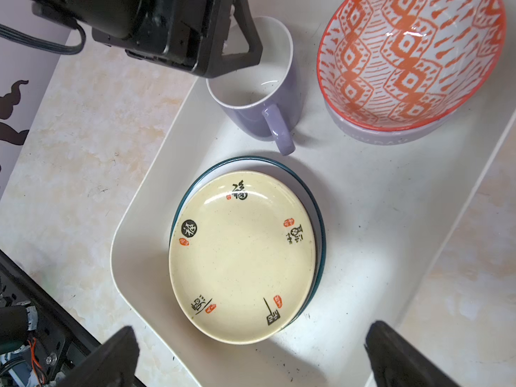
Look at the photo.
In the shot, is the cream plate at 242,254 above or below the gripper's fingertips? above
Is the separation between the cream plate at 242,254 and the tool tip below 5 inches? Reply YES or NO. NO
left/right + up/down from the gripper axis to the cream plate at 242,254 0.4 inches to the left, 2.6 inches down
